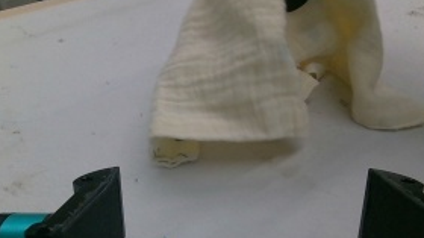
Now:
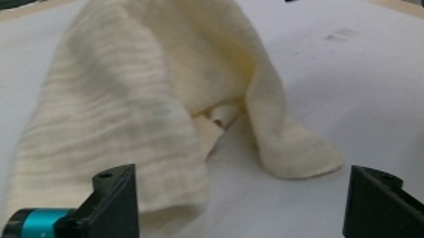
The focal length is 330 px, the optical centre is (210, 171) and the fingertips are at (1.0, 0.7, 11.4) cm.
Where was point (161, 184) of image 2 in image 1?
[278, 117]
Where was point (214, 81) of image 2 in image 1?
[315, 39]
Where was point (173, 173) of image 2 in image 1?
[287, 109]
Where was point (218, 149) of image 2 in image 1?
[310, 101]
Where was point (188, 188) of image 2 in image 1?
[297, 124]
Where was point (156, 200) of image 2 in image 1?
[273, 131]
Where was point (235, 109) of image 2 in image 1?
[323, 68]
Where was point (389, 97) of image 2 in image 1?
out of view
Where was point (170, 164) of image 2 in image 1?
[285, 100]
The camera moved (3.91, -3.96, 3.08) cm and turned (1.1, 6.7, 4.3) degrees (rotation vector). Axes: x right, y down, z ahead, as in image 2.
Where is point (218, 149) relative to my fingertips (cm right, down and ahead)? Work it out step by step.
Match in image 1: (310, 101)
Lens distortion: small
With the camera's turn undone = (310, 101) rotated by (-1.1, -6.7, -4.3) degrees = (264, 104)
Disparity in x = 264 - 218 = 46 px
Pixels from centre = 264 - 210 = 54 px
Depth = (focal length * move right - pixels from centre * move ahead) / disparity = (330 * 3.91 - 54 * 3.08) / 46 = (1290.3 - 166.32) / 46 = 1123.98 / 46 = 24.4 cm
Right of the camera = (x - centre x) * depth / focal length = (218 - 210) * 24.4 / 330 = 0.6 cm
Down from the camera = (y - centre y) * depth / focal length = (149 - 171) * 24.4 / 330 = -1.6 cm
Offset = (right, down, depth) - fingertips = (0.6, -1.6, 24.4) - (1.0, 0.7, 11.4) = (-0.4, -2.3, 13.0) cm
Would closing now pinch that exact spot? no
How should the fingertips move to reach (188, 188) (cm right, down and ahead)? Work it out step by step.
Match in image 1: (297, 124)
Lens distortion: small
With the camera's turn undone = (297, 124) rotated by (-1.1, -6.7, -4.3) degrees = (253, 127)
Disparity in x = 253 - 188 = 65 px
Pixels from centre = 253 - 210 = 43 px
Depth = (focal length * move right - pixels from centre * move ahead) / disparity = (330 * 3.91 - 43 * 3.08) / 65 = (1290.3 - 132.44) / 65 = 1157.86 / 65 = 17.8 cm
Right of the camera = (x - centre x) * depth / focal length = (188 - 210) * 17.8 / 330 = -1.2 cm
Down from the camera = (y - centre y) * depth / focal length = (188 - 171) * 17.8 / 330 = 0.9 cm
Offset = (right, down, depth) - fingertips = (-1.2, 0.9, 17.8) - (1.0, 0.7, 11.4) = (-2.2, 0.2, 6.4) cm
Would closing now pinch that exact spot? no
